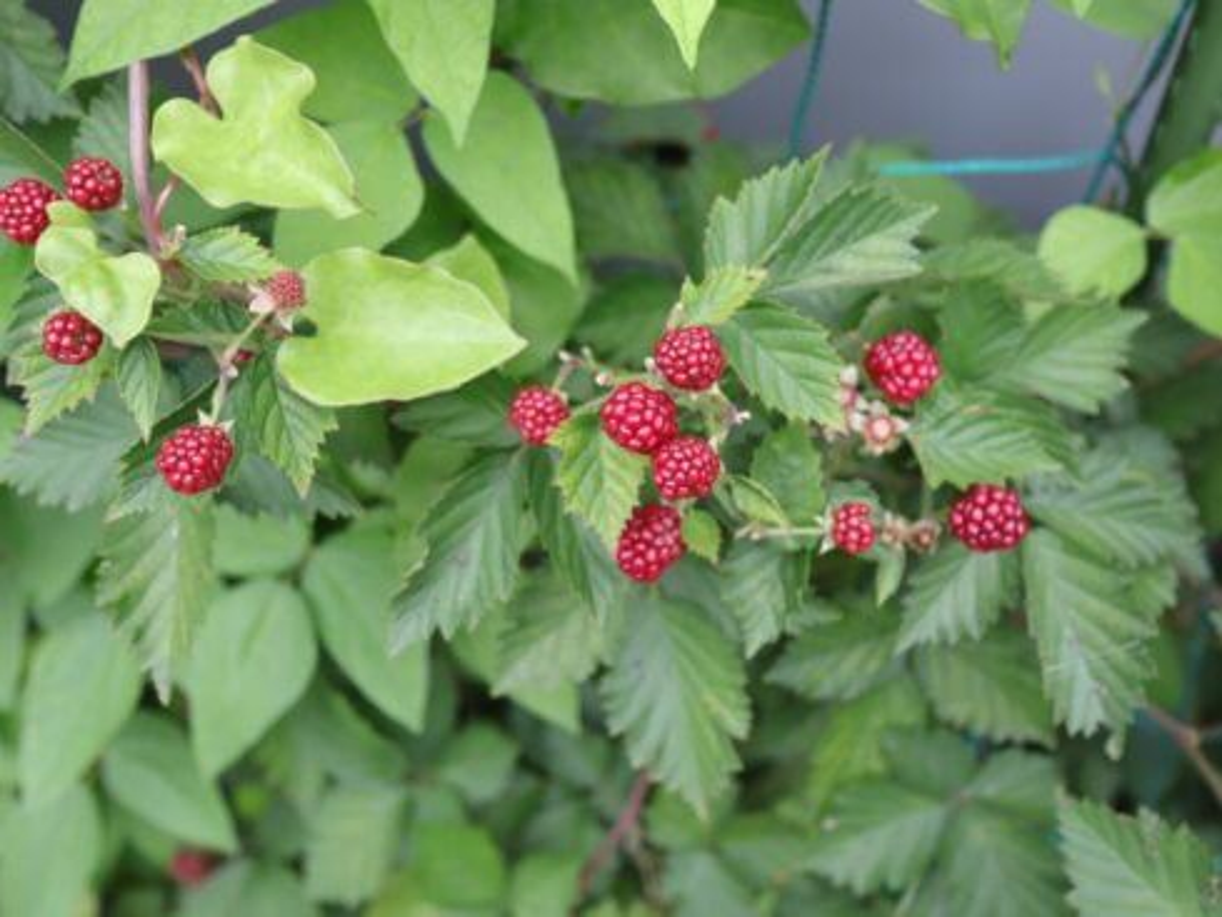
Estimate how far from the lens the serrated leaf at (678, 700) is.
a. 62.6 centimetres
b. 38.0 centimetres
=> b.
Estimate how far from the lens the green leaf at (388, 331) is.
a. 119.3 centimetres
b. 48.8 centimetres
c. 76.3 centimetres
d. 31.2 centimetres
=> d.
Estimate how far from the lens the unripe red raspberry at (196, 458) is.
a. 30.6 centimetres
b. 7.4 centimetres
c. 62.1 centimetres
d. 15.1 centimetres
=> a.
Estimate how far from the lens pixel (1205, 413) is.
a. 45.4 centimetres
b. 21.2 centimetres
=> a.
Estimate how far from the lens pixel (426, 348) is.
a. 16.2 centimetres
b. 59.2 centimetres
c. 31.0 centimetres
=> c.
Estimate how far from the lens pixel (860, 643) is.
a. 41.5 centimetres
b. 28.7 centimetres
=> a.
